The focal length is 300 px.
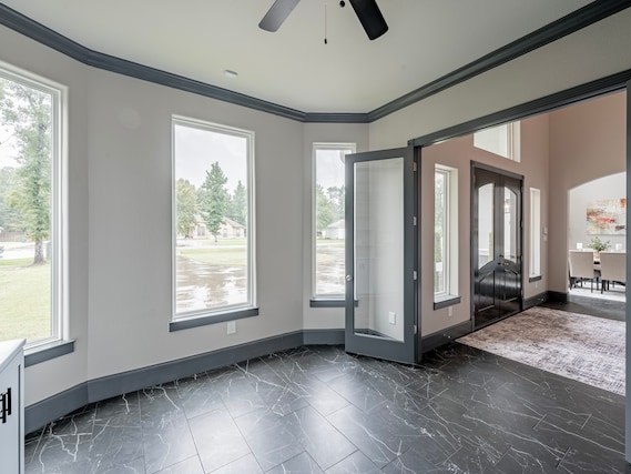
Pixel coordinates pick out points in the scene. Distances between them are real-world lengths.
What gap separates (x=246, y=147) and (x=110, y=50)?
4.52 feet

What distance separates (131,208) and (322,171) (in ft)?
6.89

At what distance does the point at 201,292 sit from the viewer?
3062mm

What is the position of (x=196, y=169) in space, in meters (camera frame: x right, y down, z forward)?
(-1.21, -0.69, 3.04)

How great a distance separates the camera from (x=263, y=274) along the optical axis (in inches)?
133

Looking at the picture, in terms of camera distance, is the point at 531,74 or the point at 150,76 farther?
the point at 150,76

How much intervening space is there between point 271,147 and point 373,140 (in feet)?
4.11

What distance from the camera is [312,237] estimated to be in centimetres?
365

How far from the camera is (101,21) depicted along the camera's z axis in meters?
2.07

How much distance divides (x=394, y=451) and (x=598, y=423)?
1592 mm

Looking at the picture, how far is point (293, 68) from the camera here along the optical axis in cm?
265

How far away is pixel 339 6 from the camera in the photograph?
189 cm

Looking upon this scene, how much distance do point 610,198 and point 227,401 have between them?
33.6 ft

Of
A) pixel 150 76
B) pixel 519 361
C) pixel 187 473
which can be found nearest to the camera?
pixel 187 473

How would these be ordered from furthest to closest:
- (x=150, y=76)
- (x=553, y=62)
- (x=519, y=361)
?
(x=519, y=361), (x=150, y=76), (x=553, y=62)

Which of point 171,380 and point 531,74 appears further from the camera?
point 171,380

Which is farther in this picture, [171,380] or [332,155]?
[332,155]

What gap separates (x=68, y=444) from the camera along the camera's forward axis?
1.99 meters

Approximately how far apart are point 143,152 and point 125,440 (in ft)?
7.32

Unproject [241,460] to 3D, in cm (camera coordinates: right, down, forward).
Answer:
(-46, 137, 183)

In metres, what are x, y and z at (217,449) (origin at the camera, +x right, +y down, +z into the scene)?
(-0.63, 1.37, 1.94)

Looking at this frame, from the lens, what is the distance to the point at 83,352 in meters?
2.42

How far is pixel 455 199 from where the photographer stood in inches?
153
